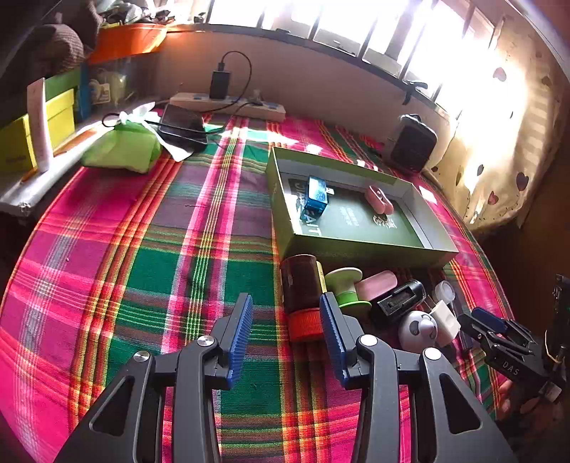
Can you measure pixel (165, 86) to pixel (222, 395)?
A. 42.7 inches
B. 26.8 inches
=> B
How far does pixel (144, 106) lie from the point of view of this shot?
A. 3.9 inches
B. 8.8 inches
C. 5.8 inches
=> B
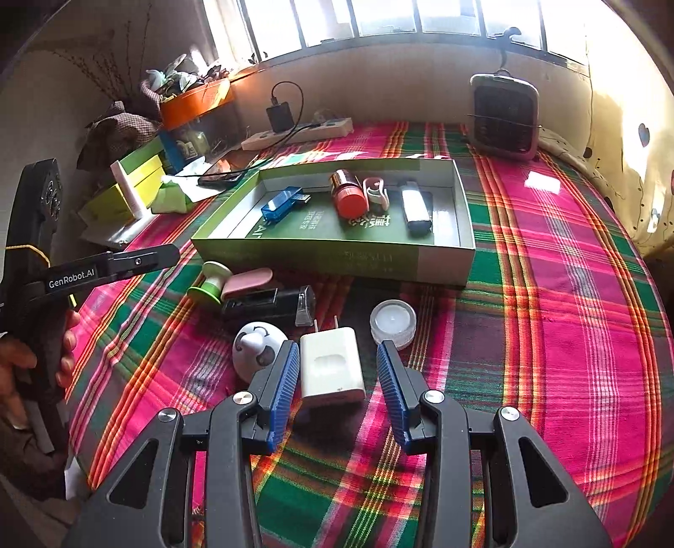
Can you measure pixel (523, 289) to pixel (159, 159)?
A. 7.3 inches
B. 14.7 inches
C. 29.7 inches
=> C
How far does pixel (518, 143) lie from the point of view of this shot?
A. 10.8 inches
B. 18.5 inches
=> A
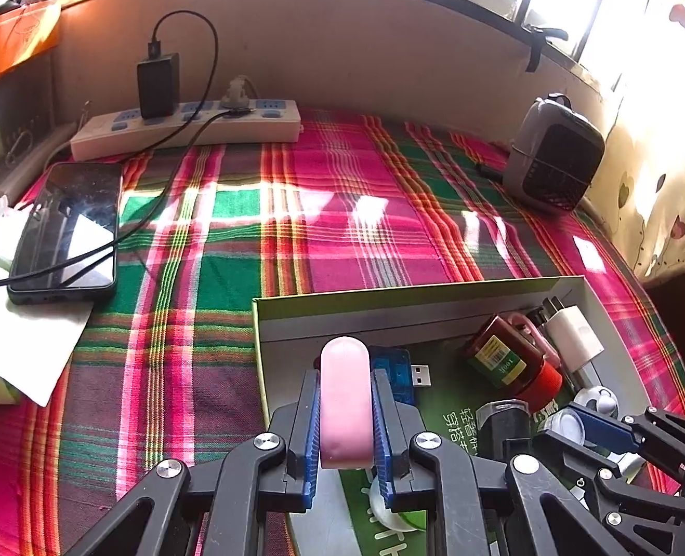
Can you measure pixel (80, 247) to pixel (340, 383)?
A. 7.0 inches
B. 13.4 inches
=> A
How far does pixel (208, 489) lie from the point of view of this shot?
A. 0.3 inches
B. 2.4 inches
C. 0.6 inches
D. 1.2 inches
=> B
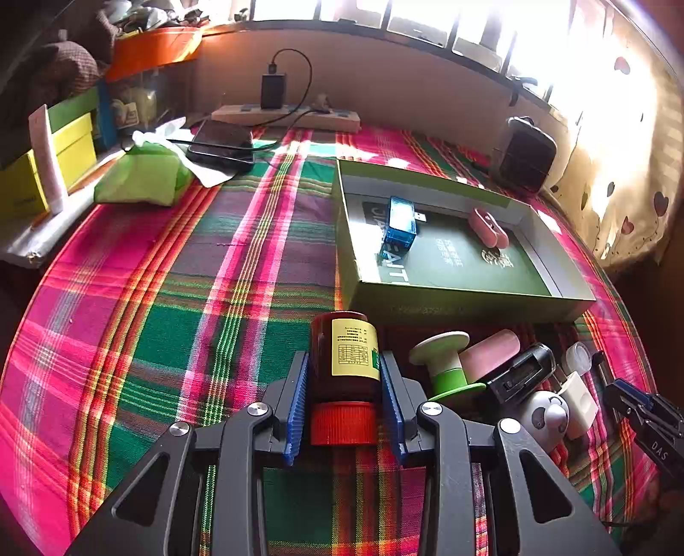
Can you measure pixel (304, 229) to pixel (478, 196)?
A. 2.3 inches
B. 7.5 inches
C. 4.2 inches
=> B
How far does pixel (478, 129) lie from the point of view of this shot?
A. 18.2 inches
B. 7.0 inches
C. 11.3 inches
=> A
